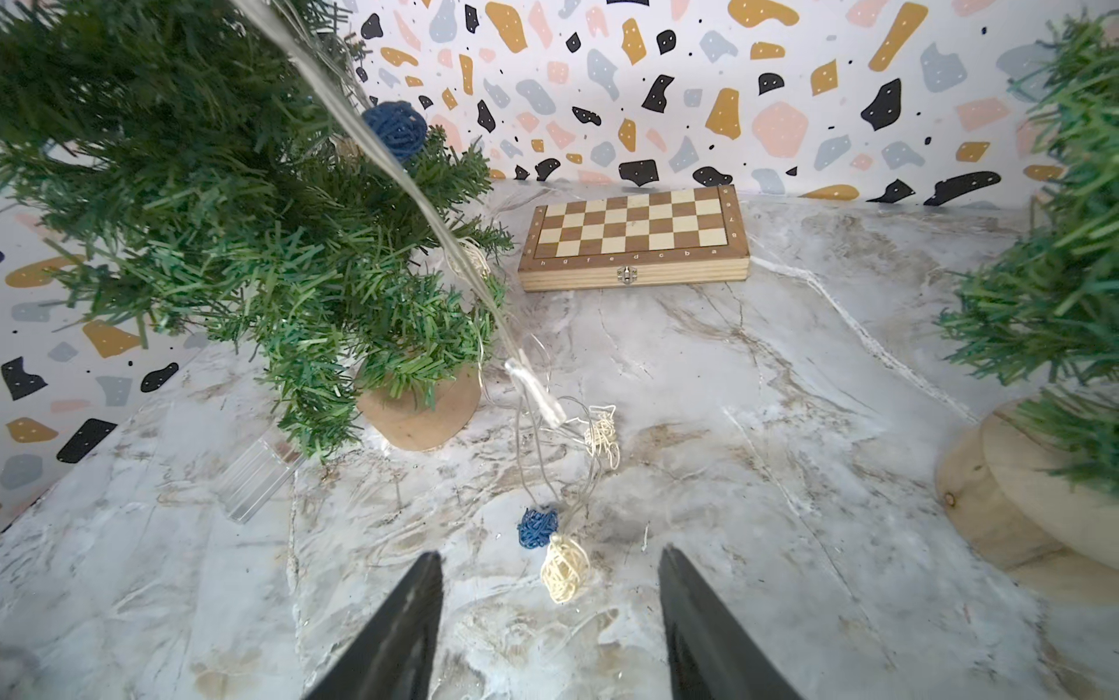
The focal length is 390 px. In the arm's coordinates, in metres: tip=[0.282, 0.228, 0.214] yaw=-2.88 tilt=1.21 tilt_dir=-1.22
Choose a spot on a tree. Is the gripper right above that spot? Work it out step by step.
Tree: at (241, 230)
Where the gripper would land: (624, 668)
Offset right in the picture ≈ -0.135 m
Offset up in the picture ≈ 0.126 m
Picture right, in the arm's axes = (cos(yaw), sin(yaw)) = (cos(-2.88), sin(-2.88)) = (-0.966, -0.259)
Picture up, in the arm's axes = (-sin(yaw), cos(yaw)) = (0.259, -0.966)
Move = offset right · picture right + offset up · picture up = -0.135 · (-0.966, -0.259) + 0.126 · (0.259, -0.966) = (0.163, -0.087) m
Goal = tip + move = (0.282, 0.228) + (0.163, -0.087) = (0.445, 0.141) m
Distance to move = √(0.163² + (-0.087)²) = 0.185 m
Lined up (within 0.02 m)? 0.185 ≥ 0.02, so no
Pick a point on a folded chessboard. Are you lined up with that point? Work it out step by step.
Folded chessboard: at (633, 235)
Where the gripper would land: (624, 668)
Offset right in the picture ≈ 0.055 m
Offset up in the picture ≈ 0.353 m
Picture right, in the arm's axes = (cos(yaw), sin(yaw)) = (cos(-2.88), sin(-2.88)) = (-0.966, -0.259)
Picture up, in the arm's axes = (-sin(yaw), cos(yaw)) = (0.259, -0.966)
Move = offset right · picture right + offset up · picture up = 0.055 · (-0.966, -0.259) + 0.353 · (0.259, -0.966) = (0.038, -0.355) m
Goal = tip + move = (0.282, 0.228) + (0.038, -0.355) = (0.320, -0.127) m
Distance to move = √(0.038² + (-0.355)²) = 0.357 m
Lined up (within 0.02 m)? 0.357 ≥ 0.02, so no
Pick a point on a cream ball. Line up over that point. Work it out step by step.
Cream ball: at (564, 572)
Where the gripper would land: (624, 668)
Offset right in the picture ≈ -0.035 m
Offset up in the picture ≈ 0.049 m
Picture right, in the arm's axes = (cos(yaw), sin(yaw)) = (cos(-2.88), sin(-2.88)) = (-0.966, -0.259)
Picture up, in the arm's axes = (-sin(yaw), cos(yaw)) = (0.259, -0.966)
Move = offset right · picture right + offset up · picture up = -0.035 · (-0.966, -0.259) + 0.049 · (0.259, -0.966) = (0.047, -0.038) m
Goal = tip + move = (0.282, 0.228) + (0.047, -0.038) = (0.329, 0.190) m
Distance to move = √(0.047² + (-0.038)²) = 0.060 m
Lined up to begin with (within 0.02 m)? 0.060 ≥ 0.02, so no
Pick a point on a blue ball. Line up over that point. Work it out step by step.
Blue ball: at (535, 527)
Where the gripper would land: (624, 668)
Offset right in the picture ≈ -0.055 m
Offset up in the picture ≈ 0.078 m
Picture right, in the arm's axes = (cos(yaw), sin(yaw)) = (cos(-2.88), sin(-2.88)) = (-0.966, -0.259)
Picture up, in the arm's axes = (-sin(yaw), cos(yaw)) = (0.259, -0.966)
Move = offset right · picture right + offset up · picture up = -0.055 · (-0.966, -0.259) + 0.078 · (0.259, -0.966) = (0.073, -0.061) m
Goal = tip + move = (0.282, 0.228) + (0.073, -0.061) = (0.355, 0.167) m
Distance to move = √(0.073² + (-0.061)²) = 0.095 m
Lined up to begin with (within 0.02 m)? 0.095 ≥ 0.02, so no
